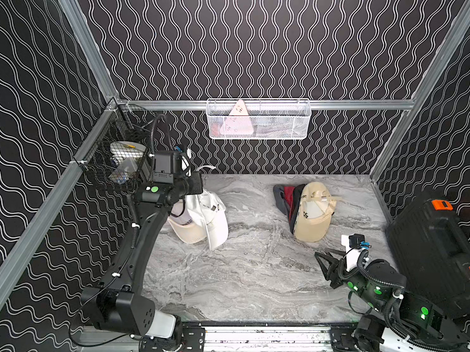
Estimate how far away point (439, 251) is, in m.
0.718
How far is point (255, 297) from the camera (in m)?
0.851
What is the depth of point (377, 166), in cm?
119.2
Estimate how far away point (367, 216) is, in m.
1.075
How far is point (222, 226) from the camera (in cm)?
95.6
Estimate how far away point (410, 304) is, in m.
0.508
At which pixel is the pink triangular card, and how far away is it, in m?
(235, 126), 0.894 m
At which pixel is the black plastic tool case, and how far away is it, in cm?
(429, 238), 75.6 cm
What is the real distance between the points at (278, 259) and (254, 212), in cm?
25.2
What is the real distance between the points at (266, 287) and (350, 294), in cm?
34.2
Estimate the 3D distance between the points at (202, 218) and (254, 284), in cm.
31.4
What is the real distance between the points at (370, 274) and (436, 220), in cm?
42.0
